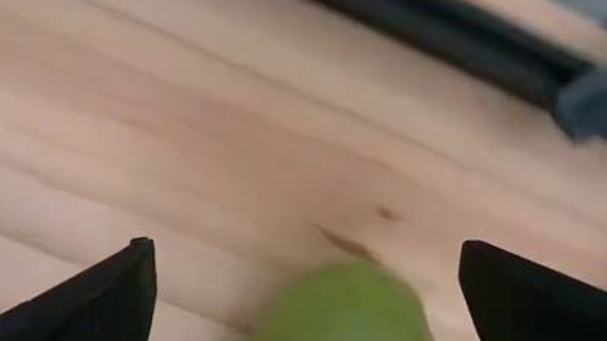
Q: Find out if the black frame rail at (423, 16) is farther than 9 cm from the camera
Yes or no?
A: Yes
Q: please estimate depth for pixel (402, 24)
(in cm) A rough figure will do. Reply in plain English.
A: About 18 cm from the camera.
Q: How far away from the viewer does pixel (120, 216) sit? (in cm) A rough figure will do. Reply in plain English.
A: The depth is 19 cm.
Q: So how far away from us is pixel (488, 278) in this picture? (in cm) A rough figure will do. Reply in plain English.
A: About 10 cm from the camera.
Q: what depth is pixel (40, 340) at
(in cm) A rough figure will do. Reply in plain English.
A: Pixel (40, 340) sits about 6 cm away.
